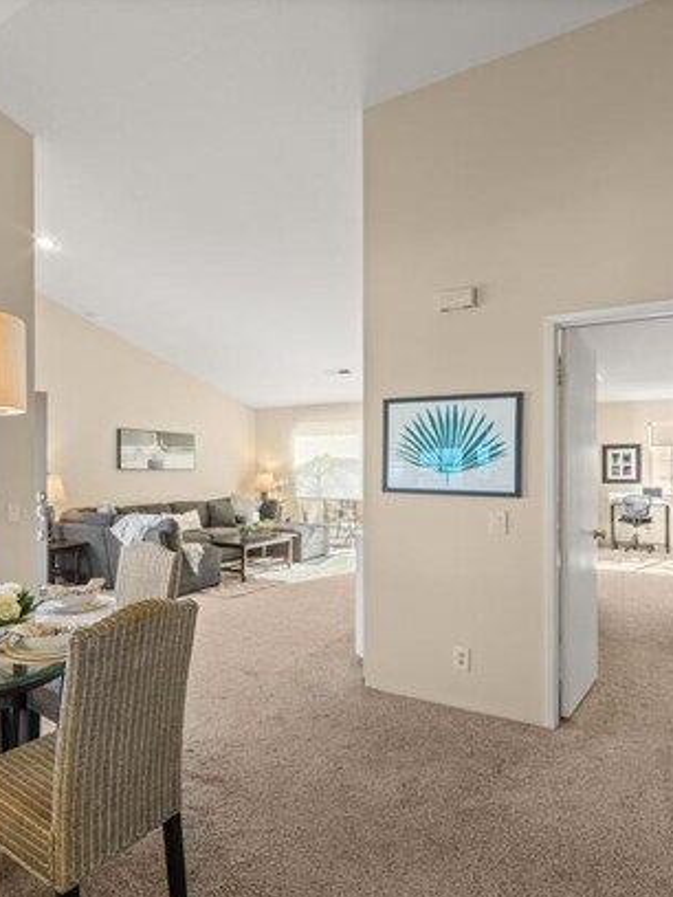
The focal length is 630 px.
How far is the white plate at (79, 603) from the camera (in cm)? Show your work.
Endpoints: (37, 607), (113, 602)
Actual size ≈ 29.1 cm
Apparent size = √((113 − 37)² + (607 − 602)²) = 76 px
Distance from the camera = focal length × actual size / apparent size = 630 × 29.1 / 76 = 241.2 cm
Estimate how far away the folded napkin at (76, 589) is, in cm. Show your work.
Endpoints: (41, 591), (104, 583)
Actual size ≈ 26.3 cm
Apparent size = √((104 − 41)² + (591 − 583)²) = 64 px
Distance from the camera = focal length × actual size / apparent size = 630 × 26.3 / 64 = 258.9 cm
